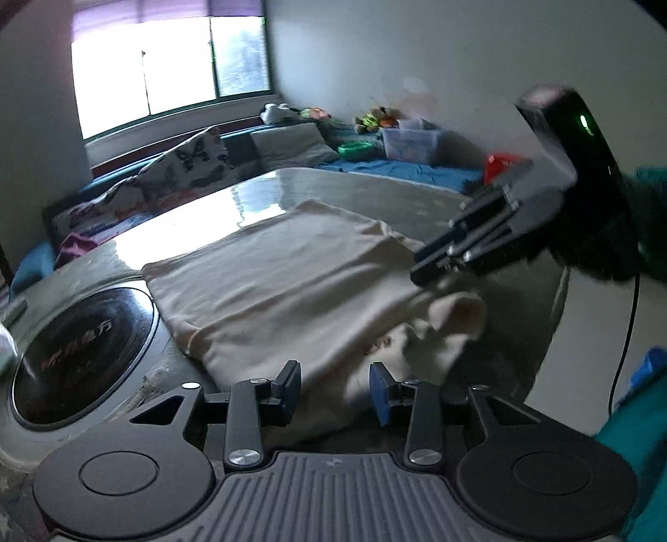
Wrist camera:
**From where this photo was taken, how far away is the spot at (x=522, y=122) (cm)?**
Maybe 153 cm.

**Tell me the distance from the camera to the spot at (x=344, y=103). In cm, please.**
241 cm, roughly.

**Given the round black cooktop @ (x=84, y=355) and the spot at (x=284, y=153), return the one closer to the camera.**
The round black cooktop @ (x=84, y=355) is closest.

**Judging from the image, how far is the spot at (x=355, y=42) from the round black cooktop @ (x=84, y=355) (cm)?**
Straight line: 280 cm.

